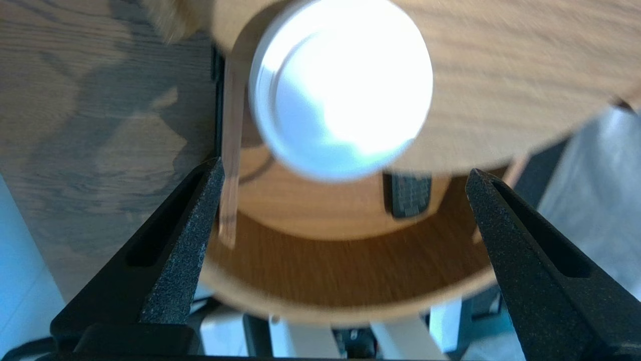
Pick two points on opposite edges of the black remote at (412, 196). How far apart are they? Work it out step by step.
Physical span: about 4.9 cm
Edge pixels: (384, 196), (429, 196)
Span in the image = 429 - 384 = 45 px
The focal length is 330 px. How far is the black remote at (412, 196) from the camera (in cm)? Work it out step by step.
Distance = focal length * physical span / span in the image = 330 * 4.9 / 45 = 35.9 cm
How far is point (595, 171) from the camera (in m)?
0.57
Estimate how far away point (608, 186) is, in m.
0.56
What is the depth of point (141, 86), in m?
0.70
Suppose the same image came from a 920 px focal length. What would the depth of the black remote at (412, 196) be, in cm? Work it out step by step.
Distance = focal length * physical span / span in the image = 920 * 4.9 / 45 = 100.2 cm
